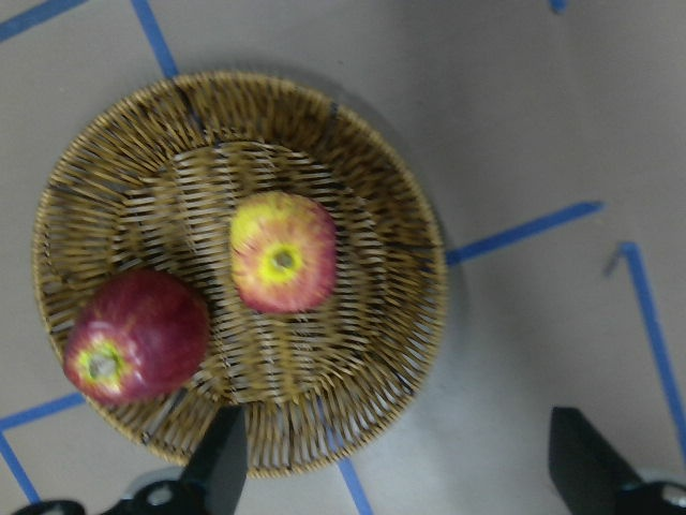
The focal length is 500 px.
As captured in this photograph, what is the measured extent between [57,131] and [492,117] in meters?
0.274

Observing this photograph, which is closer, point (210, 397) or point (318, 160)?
point (318, 160)

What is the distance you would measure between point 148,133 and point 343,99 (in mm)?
118

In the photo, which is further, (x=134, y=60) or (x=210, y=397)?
(x=210, y=397)

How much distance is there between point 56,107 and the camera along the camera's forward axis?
0.310 m

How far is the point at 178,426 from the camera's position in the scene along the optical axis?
33.0cm

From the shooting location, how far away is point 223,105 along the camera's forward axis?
0.934 ft

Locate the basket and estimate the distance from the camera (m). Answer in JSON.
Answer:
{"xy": [423, 312], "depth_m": 0.306}

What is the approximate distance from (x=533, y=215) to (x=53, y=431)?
36.6cm

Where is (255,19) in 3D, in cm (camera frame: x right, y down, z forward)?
(-5.6, -14.3, 29.9)

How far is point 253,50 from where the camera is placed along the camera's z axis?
0.303m

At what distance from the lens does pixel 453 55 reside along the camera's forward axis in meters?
0.302

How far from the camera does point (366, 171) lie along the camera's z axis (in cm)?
29.6

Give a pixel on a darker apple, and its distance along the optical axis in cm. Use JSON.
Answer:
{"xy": [135, 334], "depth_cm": 26.2}

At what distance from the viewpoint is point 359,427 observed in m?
0.320

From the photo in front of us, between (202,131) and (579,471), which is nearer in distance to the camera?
(579,471)

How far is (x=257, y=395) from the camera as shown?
1.124 ft

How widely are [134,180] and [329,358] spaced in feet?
0.554

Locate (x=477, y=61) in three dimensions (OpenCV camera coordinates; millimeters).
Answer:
(79, -119, 303)
